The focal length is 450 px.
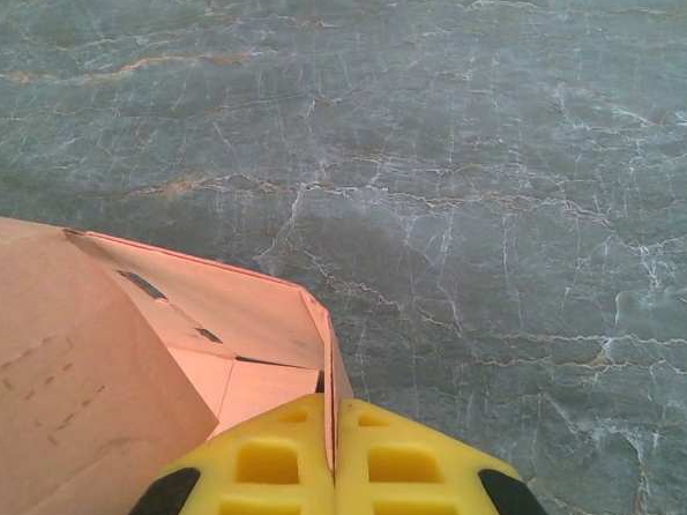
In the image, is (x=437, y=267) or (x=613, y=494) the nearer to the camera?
(x=613, y=494)

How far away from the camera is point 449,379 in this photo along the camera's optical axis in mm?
162

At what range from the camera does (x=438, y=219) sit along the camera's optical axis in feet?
0.643

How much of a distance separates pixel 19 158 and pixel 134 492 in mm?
241

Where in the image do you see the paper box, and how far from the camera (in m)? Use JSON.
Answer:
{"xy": [68, 359], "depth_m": 0.070}

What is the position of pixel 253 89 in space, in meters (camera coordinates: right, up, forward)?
(-0.051, 0.095, 0.253)

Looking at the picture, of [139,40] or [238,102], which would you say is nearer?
[238,102]

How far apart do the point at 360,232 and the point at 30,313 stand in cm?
14.2

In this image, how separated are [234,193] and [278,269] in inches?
1.97

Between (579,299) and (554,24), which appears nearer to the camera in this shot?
(579,299)

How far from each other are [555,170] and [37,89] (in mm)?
304

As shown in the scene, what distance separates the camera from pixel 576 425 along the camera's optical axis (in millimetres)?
150

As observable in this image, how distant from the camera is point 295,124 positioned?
0.236 m

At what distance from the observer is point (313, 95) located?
0.246 m

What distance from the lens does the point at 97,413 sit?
7.3 centimetres

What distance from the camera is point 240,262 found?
0.642 feet

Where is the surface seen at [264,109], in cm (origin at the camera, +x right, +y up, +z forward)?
(-4.3, 8.1, 24.4)

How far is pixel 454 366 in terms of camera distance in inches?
6.44
